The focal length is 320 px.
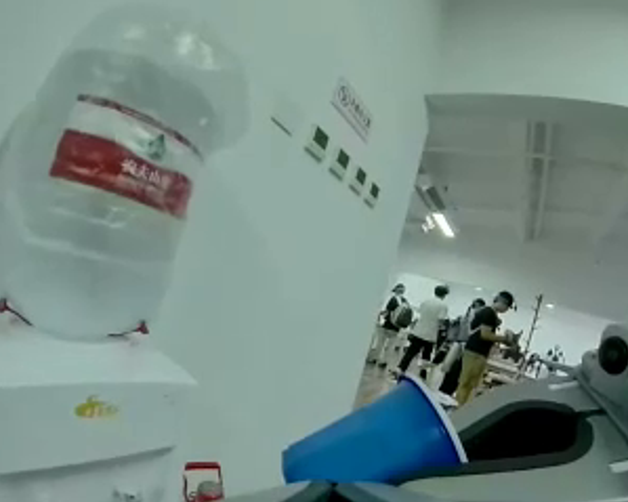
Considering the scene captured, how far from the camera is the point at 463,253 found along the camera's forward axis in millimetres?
5172

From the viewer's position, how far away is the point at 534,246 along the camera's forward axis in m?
4.997

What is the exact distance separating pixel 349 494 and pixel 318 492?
1.0 cm

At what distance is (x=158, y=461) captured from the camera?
37.0 cm

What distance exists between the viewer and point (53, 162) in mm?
305

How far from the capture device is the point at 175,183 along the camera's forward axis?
1.314 feet

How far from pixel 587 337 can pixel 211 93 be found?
599.7cm

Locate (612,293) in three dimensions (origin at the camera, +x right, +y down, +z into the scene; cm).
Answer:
(496.3, 41.0, 410.9)

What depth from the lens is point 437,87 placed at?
1631 mm

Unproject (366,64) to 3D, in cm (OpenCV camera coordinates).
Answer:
(18.8, -71.0, 116.3)

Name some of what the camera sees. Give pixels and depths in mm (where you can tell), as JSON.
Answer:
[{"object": "inverted water bottle", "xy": [116, 185]}, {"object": "dispenser", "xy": [82, 427], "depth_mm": 277}, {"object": "cup", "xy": [374, 435], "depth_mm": 117}]

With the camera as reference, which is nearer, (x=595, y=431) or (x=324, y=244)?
(x=595, y=431)

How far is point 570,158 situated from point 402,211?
11.308ft

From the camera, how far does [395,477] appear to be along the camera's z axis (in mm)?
102

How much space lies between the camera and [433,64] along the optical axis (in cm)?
168.7

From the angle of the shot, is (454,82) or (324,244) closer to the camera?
(324,244)

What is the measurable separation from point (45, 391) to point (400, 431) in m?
0.349
